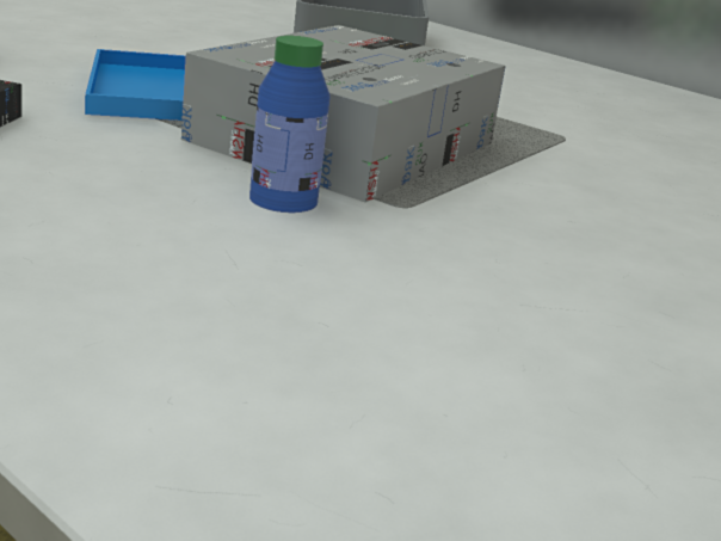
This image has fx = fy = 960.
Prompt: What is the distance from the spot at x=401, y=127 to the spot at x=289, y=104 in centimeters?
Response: 10.1

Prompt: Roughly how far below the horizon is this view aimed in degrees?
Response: 25

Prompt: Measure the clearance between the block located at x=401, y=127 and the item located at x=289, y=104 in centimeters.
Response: 1.3

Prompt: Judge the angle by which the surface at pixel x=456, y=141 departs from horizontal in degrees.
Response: 90

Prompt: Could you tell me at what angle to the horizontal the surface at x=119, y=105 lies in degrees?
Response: 90

